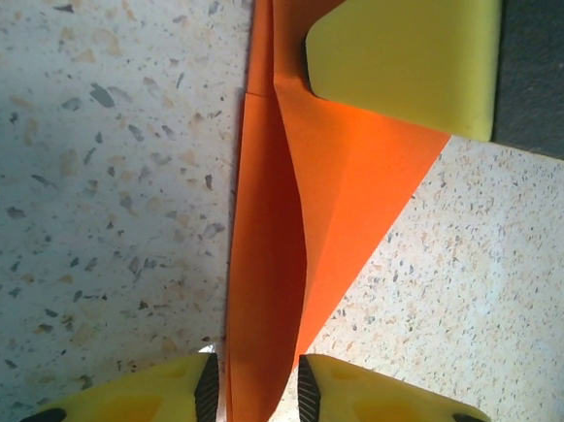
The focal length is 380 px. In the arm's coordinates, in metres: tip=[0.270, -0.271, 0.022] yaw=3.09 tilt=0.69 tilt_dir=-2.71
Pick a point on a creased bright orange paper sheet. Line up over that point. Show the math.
Creased bright orange paper sheet: pixel (329, 172)
Where the gripper would land: (234, 353)
Gap right in the picture ≈ 0.033 m
Gap up in the picture ≈ 0.048 m
Picture right, in the arm's axes = (cos(yaw), sin(yaw)) = (cos(3.09), sin(3.09)) = (-0.999, 0.052)
Picture up, in the arm's axes = (-sin(yaw), cos(yaw)) = (-0.052, -0.999)
Move = gap right · picture right + gap up · picture up = 0.033 · (-0.999, 0.052) + 0.048 · (-0.052, -0.999) = (-0.035, -0.046) m
New position = tip + move = (0.270, -0.271) + (-0.035, -0.046) = (0.235, -0.317) m
Distance to move = √((-0.035)² + (-0.046)²) = 0.058 m
Lined up before moving (within 0.02 m)? 0.058 ≥ 0.02, so no
